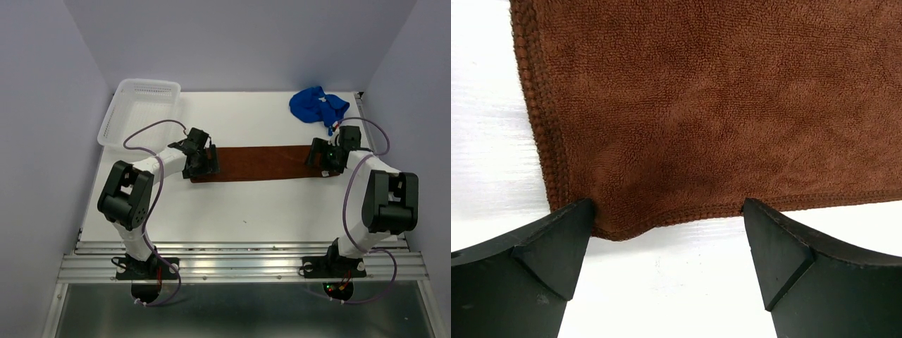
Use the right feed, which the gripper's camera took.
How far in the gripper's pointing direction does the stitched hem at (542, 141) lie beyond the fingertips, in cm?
1.7cm.
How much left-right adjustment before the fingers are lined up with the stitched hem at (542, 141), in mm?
Left: 62mm.
